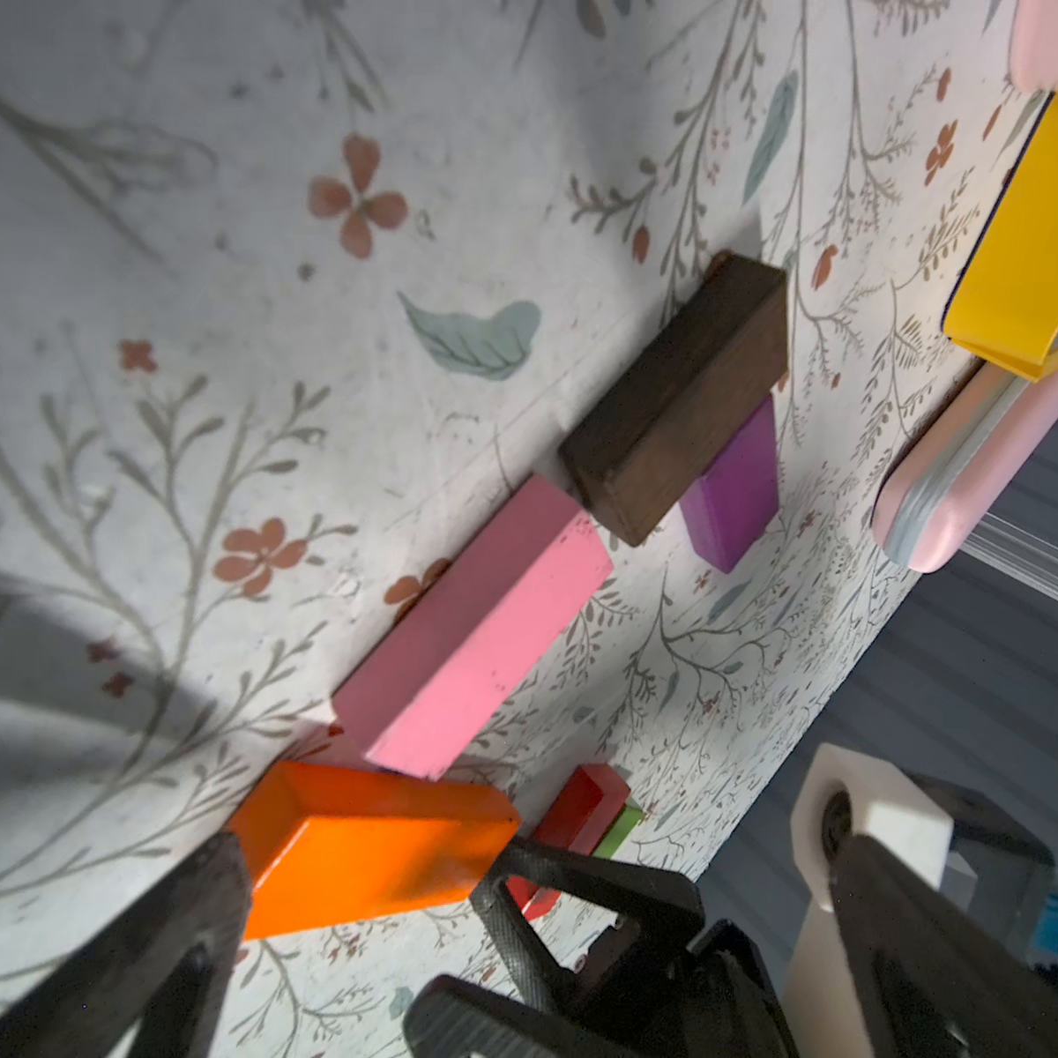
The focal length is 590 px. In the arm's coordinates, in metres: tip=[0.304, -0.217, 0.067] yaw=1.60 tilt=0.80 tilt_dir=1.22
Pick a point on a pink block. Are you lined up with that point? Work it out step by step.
Pink block: at (420, 696)
Spot straight below the gripper: (421, 718)
Error right in the picture ≈ 0.001 m
Error up in the picture ≈ 0.005 m
Picture right, in the arm's axes = (cos(yaw), sin(yaw)) = (cos(1.60), sin(1.60)) = (-0.029, 1.000)
Picture up, in the arm's axes = (-sin(yaw), cos(yaw)) = (-1.000, -0.029)
Move = error right × picture right + error up × picture up = 0.001 × (-0.029, 1.000) + 0.005 × (-1.000, -0.029) = (-0.005, 0.001) m
Target = tip + move = (0.304, -0.217) + (-0.005, 0.001) = (0.299, -0.216) m
Distance to move = √((-0.005)² + 0.001²) = 0.005 m
Lined up (within 0.02 m)? 0.005 < 0.02, so yes
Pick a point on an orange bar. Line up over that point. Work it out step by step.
Orange bar: at (361, 846)
Spot straight below the gripper: (421, 718)
Error right in the picture ≈ -0.019 m
Error up in the picture ≈ -0.027 m
Picture right, in the arm's axes = (cos(yaw), sin(yaw)) = (cos(1.60), sin(1.60)) = (-0.029, 1.000)
Picture up, in the arm's axes = (-sin(yaw), cos(yaw)) = (-1.000, -0.029)
Move = error right × picture right + error up × picture up = -0.019 × (-0.029, 1.000) + (-0.027) × (-1.000, -0.029) = (0.028, -0.018) m
Target = tip + move = (0.304, -0.217) + (0.028, -0.018) = (0.332, -0.235) m
Distance to move = √(0.028² + (-0.018)²) = 0.033 m
Lined up to begin with (within 0.02 m)? 0.033 ≥ 0.02, so no
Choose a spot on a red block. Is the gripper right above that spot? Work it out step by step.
Red block: at (590, 802)
Spot straight below the gripper: (421, 718)
Error right in the picture ≈ 0.056 m
Error up in the picture ≈ -0.122 m
Picture right, in the arm's axes = (cos(yaw), sin(yaw)) = (cos(1.60), sin(1.60)) = (-0.029, 1.000)
Picture up, in the arm's axes = (-sin(yaw), cos(yaw)) = (-1.000, -0.029)
Move = error right × picture right + error up × picture up = 0.056 × (-0.029, 1.000) + (-0.122) × (-1.000, -0.029) = (0.120, 0.060) m
Target = tip + move = (0.304, -0.217) + (0.120, 0.060) = (0.424, -0.157) m
Distance to move = √(0.120² + 0.060²) = 0.134 m
Lined up (within 0.02 m)? 0.134 ≥ 0.02, so no
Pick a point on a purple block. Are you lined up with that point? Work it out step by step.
Purple block: at (732, 501)
Spot straight below the gripper: (421, 718)
Error right in the picture ≈ 0.102 m
Error up in the picture ≈ -0.006 m (measured parallel to the ground, though from here the point appears above the landing spot)
Picture right, in the arm's axes = (cos(yaw), sin(yaw)) = (cos(1.60), sin(1.60)) = (-0.029, 1.000)
Picture up, in the arm's axes = (-sin(yaw), cos(yaw)) = (-1.000, -0.029)
Move = error right × picture right + error up × picture up = 0.102 × (-0.029, 1.000) + (-0.006) × (-1.000, -0.029) = (0.003, 0.102) m
Target = tip + move = (0.304, -0.217) + (0.003, 0.102) = (0.307, -0.115) m
Distance to move = √(0.003² + 0.102²) = 0.102 m
Lined up (within 0.02 m)? 0.102 ≥ 0.02, so no
